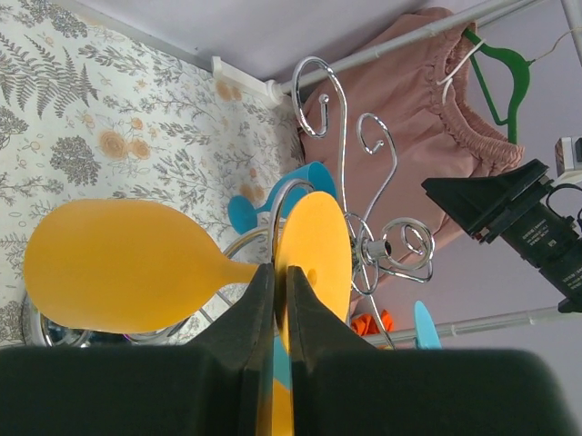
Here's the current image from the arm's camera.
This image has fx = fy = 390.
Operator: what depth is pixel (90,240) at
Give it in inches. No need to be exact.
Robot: 8 inches
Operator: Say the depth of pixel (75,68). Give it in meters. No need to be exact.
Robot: 0.49 meters
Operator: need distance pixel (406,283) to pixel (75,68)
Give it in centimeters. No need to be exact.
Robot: 74 centimeters
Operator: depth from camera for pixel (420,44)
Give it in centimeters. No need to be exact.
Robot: 70 centimeters
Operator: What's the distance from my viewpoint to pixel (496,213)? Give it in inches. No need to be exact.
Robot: 17 inches
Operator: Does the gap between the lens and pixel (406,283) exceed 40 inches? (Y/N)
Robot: N
